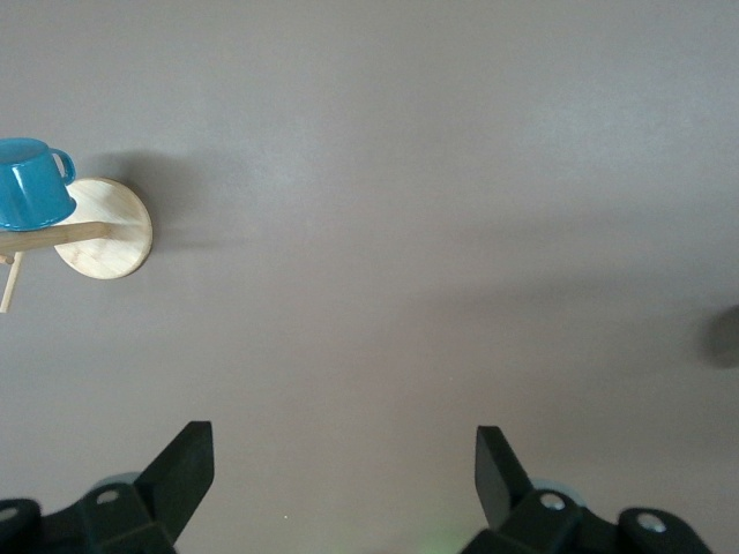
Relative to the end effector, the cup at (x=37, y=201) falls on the left.
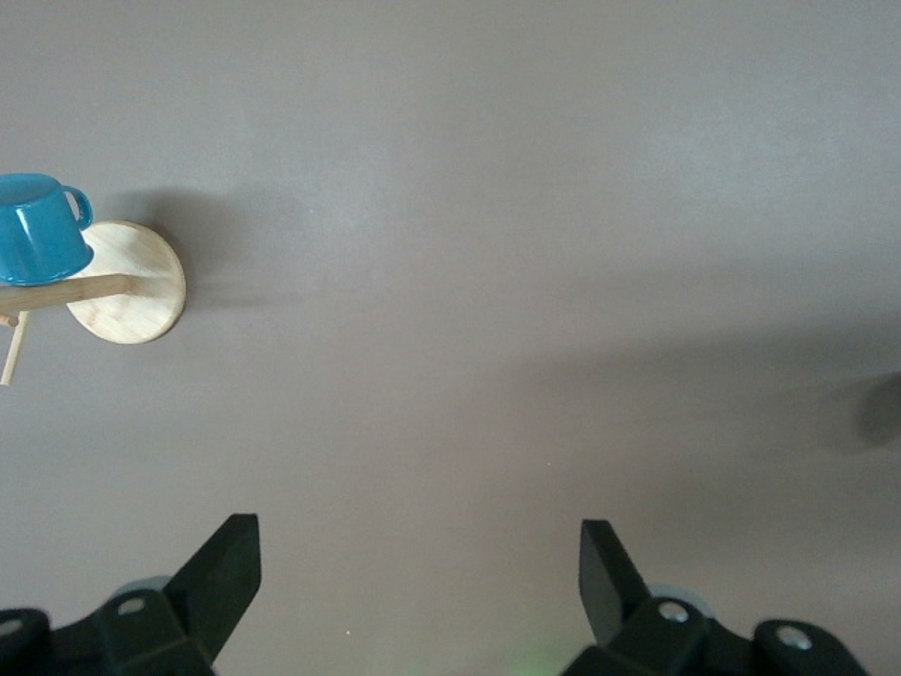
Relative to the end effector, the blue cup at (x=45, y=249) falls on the left.
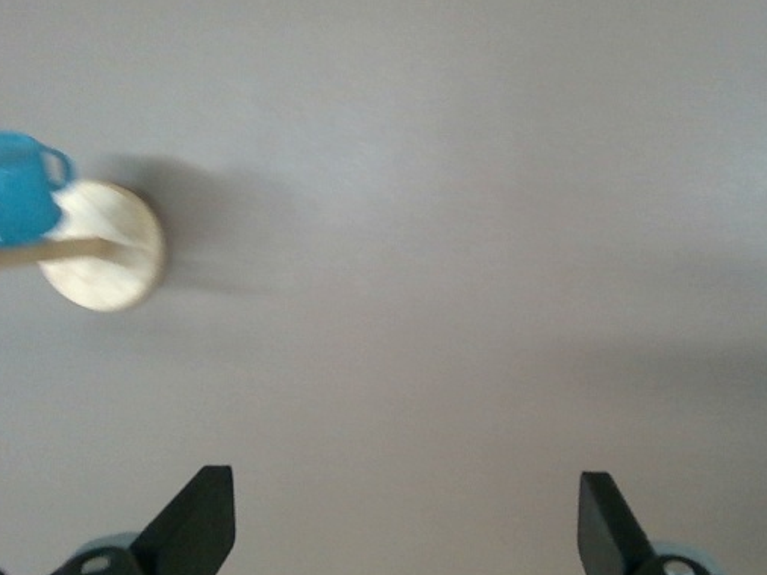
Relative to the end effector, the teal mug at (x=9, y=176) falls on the left.
